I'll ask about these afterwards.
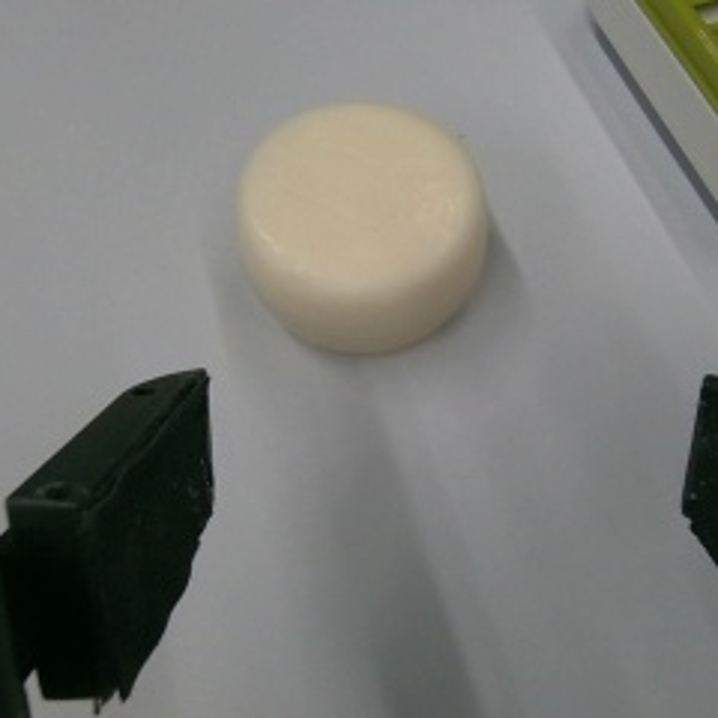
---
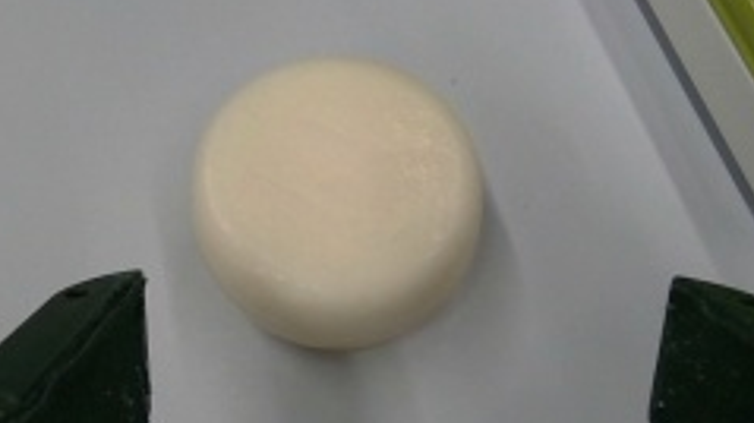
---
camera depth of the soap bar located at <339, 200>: 0.141 metres
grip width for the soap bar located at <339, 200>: 0.062 metres
